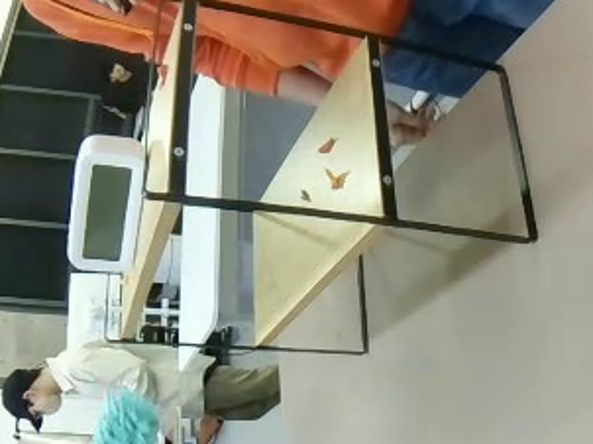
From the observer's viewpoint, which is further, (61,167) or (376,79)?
(61,167)

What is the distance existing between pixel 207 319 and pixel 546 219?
1.69 m

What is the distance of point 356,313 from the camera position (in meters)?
1.02

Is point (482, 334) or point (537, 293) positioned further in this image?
point (482, 334)

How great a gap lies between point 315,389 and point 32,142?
621.7 cm

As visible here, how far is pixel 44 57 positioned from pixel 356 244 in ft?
23.23

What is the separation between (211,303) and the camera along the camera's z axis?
7.241 ft

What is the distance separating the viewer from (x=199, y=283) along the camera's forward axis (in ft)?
7.61

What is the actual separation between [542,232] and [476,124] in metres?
0.18

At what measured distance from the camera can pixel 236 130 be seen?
2274 mm

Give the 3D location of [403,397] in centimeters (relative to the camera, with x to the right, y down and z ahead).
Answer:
(13.1, 21.8, 84.9)

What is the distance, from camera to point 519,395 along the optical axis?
627mm

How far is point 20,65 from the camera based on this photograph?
6.83 metres

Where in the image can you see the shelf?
(313,199)

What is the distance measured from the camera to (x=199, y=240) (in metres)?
2.41

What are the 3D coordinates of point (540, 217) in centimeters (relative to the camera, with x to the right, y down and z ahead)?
(22.8, -0.7, 63.4)

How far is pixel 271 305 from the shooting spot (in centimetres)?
87.0

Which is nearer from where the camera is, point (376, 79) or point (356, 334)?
point (376, 79)
